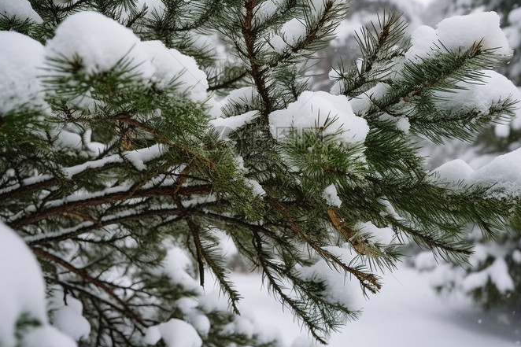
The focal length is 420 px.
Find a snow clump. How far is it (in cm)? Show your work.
Pixel: (460, 36)
Opposite edges: (411, 43), (502, 31)
Span in pixels = sqrt((502 - 411)**2 + (43 - 31)**2) = 92 px
Physical span ~ 13.0 cm
Distance from the camera = focal length * physical span / span in pixels = 420 * 13.0 / 92 = 59.3 cm
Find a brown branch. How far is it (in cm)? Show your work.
Pixel: (110, 200)
Opposite edges: (9, 223), (211, 186)
Span in pixels = sqrt((211 - 9)**2 + (223 - 186)**2) = 205 px
Physical span ~ 40.3 cm
Distance from the camera = focal length * physical span / span in pixels = 420 * 40.3 / 205 = 82.6 cm
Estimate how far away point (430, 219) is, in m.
0.702
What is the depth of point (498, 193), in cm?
65.5
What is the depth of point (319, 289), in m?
0.831
